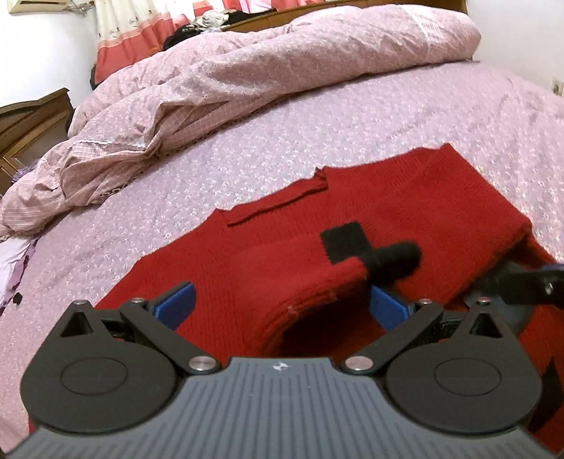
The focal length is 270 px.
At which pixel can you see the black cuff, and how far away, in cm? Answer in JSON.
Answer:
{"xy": [395, 262], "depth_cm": 13.5}

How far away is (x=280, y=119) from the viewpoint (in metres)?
0.520

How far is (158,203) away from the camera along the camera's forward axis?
1.414 feet

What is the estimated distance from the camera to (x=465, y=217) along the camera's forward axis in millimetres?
190

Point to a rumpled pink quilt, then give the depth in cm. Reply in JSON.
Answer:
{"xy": [246, 70], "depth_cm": 51.5}

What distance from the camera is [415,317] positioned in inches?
3.16

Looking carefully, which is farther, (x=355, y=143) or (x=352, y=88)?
(x=352, y=88)

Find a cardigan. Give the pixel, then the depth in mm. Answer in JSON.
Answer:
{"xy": [406, 212], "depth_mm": 224}

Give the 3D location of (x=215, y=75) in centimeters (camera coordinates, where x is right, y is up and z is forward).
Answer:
(-15.0, 34.4, 51.1)

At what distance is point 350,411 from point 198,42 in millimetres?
1222

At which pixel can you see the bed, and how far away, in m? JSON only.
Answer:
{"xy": [353, 116], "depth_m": 0.443}

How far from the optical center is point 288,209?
0.299 meters

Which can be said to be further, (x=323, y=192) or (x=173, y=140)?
(x=173, y=140)

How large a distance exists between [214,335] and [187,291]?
0.100 metres

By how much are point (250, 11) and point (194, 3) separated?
59.8 centimetres

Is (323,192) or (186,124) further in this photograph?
(186,124)

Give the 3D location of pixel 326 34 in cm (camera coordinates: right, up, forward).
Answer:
(10.8, 47.4, 51.5)

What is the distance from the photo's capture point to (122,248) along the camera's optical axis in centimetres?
36.5

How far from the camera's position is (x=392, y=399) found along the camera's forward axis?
0.151 feet

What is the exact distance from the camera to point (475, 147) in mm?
281

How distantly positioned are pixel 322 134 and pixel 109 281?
405 millimetres
